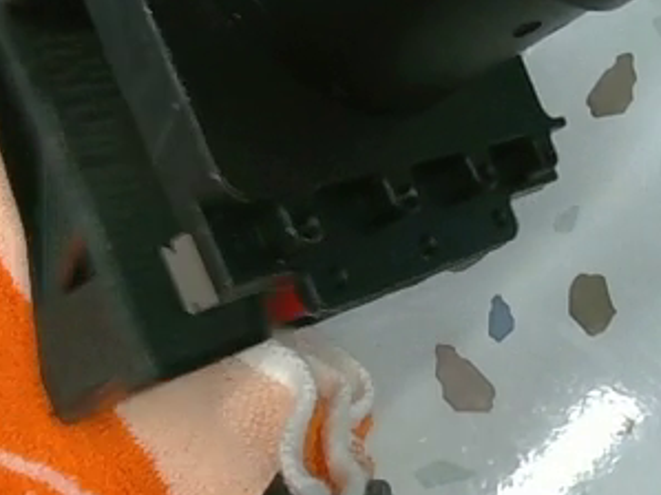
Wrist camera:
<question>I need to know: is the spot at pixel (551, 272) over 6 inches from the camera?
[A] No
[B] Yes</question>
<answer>B</answer>
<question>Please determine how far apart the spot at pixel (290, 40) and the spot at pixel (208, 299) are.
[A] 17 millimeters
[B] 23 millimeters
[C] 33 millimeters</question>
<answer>C</answer>
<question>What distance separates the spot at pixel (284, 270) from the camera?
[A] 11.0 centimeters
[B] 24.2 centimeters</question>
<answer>A</answer>
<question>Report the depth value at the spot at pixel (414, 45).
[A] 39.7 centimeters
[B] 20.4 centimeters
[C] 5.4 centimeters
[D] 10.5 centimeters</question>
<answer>D</answer>
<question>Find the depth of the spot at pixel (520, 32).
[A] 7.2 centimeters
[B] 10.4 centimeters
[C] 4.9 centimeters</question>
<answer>B</answer>
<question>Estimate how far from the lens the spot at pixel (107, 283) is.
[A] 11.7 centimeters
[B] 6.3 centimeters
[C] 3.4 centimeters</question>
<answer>A</answer>
